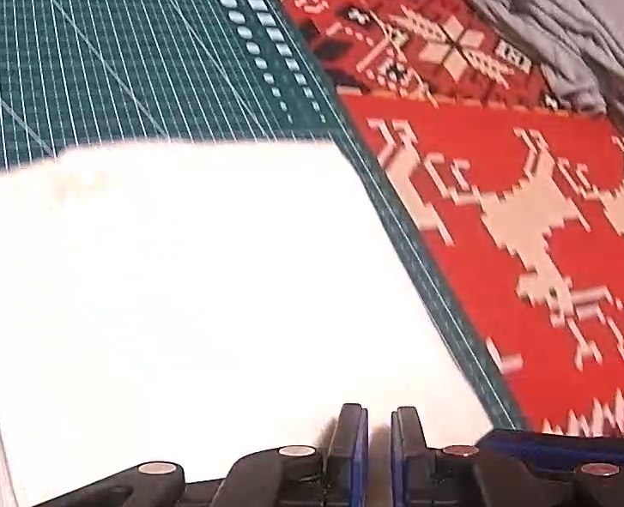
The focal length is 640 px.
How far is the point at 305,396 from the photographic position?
16.4cm

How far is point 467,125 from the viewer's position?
0.367 m

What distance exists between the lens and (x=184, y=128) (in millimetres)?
272

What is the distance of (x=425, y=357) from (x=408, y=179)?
0.463 ft

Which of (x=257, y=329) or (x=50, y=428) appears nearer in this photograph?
(x=50, y=428)

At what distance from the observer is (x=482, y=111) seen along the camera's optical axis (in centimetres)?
38.5

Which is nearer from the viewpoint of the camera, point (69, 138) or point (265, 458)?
point (265, 458)

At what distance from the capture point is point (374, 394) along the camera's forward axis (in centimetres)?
17.3

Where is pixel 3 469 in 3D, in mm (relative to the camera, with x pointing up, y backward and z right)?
(-48, -127, -71)

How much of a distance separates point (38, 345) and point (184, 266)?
0.153ft

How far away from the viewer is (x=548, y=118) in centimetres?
41.8

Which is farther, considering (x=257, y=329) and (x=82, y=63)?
(x=82, y=63)

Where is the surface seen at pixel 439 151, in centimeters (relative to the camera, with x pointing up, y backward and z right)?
(5.6, -33.9, 6.8)

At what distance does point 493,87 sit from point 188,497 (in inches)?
15.03

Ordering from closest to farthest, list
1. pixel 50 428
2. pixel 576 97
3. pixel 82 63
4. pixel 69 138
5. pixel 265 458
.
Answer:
pixel 265 458 < pixel 50 428 < pixel 69 138 < pixel 82 63 < pixel 576 97

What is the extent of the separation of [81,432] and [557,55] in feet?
1.473

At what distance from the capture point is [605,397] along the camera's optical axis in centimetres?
27.2

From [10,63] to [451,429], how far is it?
23.4 centimetres

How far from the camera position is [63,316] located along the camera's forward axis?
0.148 metres

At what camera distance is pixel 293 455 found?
10.8cm

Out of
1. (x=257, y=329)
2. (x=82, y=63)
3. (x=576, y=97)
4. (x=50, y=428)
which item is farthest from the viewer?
(x=576, y=97)

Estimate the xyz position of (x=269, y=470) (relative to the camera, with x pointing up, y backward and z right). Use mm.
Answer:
(-35, -100, -7)
